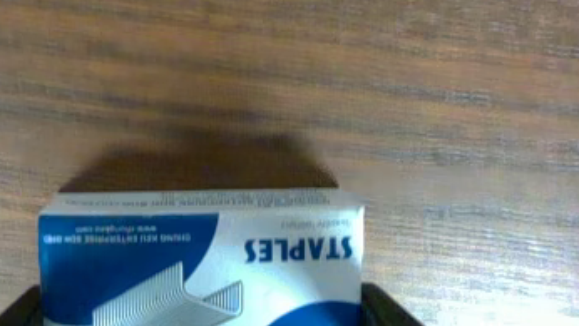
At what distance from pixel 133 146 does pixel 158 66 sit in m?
0.01

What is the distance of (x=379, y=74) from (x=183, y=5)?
0.04 metres

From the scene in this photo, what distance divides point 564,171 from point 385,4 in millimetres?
47

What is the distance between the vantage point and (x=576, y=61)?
0.11 meters

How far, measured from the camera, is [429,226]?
108 millimetres

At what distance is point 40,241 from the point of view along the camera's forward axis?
0.08 meters

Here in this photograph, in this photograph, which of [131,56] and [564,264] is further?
[564,264]

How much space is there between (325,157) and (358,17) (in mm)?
26

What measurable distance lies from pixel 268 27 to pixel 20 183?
0.05 metres

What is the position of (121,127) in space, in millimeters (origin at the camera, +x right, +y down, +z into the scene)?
(-30, -6, 93)

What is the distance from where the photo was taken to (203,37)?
0.09 metres

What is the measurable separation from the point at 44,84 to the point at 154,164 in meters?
0.02

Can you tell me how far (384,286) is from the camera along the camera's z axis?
10.9 centimetres

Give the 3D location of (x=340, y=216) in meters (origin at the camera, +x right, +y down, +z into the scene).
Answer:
(0.008, 0.008, 0.087)

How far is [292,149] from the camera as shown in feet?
0.33

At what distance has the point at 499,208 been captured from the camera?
0.359 feet

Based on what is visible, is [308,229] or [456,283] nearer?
[308,229]

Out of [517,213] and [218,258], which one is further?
[517,213]

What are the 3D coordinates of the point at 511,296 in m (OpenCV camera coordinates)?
(0.042, 0.025, 0.114)

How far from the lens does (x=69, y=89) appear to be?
9.0cm

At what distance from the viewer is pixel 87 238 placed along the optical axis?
0.262 feet
